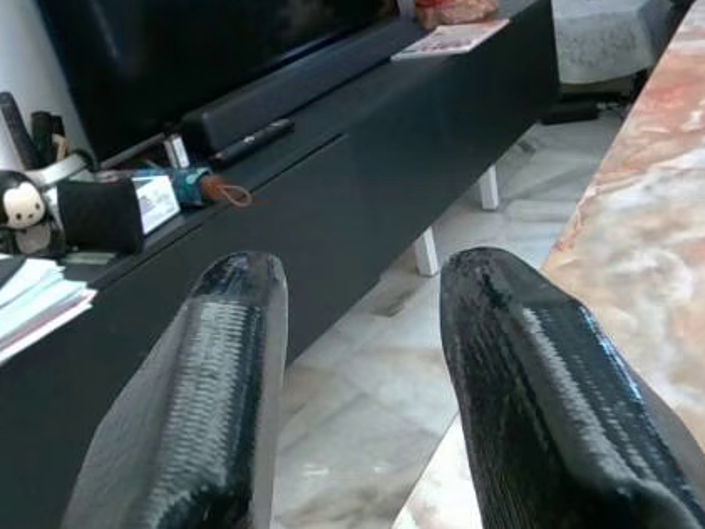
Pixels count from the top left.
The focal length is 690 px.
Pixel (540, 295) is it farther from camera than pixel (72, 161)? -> Nope.
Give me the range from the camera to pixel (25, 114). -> 1186 mm.
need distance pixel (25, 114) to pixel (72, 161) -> 119 mm.
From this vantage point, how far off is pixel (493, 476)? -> 80 mm.
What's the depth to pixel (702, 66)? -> 579 mm.
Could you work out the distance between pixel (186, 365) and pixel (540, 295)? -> 40 mm.
